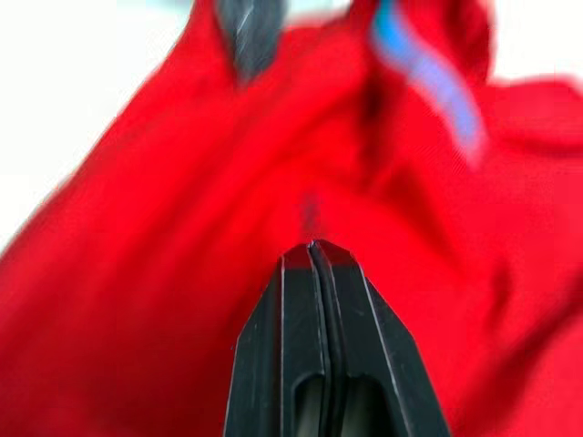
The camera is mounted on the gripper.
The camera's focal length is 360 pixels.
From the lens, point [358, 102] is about 14.5 centimeters away.
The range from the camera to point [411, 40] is 15.6 centimeters.
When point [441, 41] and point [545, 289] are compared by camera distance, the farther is point [441, 41].
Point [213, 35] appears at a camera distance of 15.0 centimeters.
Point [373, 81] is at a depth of 14.8 centimeters.
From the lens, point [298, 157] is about 13.3 centimeters away.
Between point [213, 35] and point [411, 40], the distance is 8.6 centimeters.
